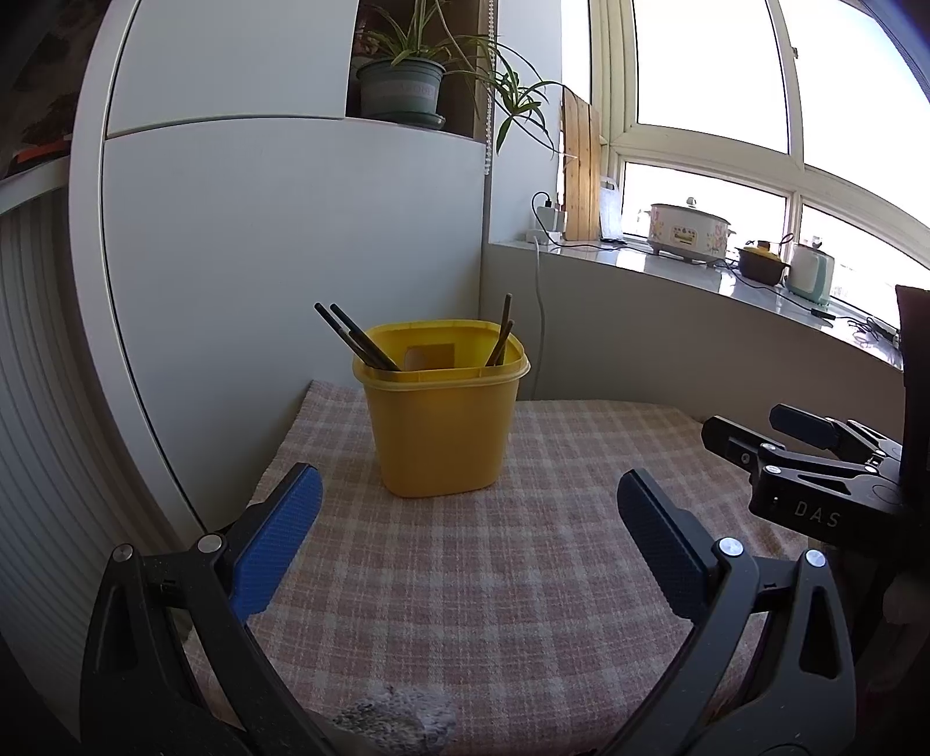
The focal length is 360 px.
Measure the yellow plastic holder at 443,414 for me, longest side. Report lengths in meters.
0.172
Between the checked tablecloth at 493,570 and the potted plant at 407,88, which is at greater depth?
potted plant
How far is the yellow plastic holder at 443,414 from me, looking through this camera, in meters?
0.278
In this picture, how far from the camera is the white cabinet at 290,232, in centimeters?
37.5
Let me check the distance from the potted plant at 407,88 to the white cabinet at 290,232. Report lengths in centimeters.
29.9
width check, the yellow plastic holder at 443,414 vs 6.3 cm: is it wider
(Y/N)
Y.
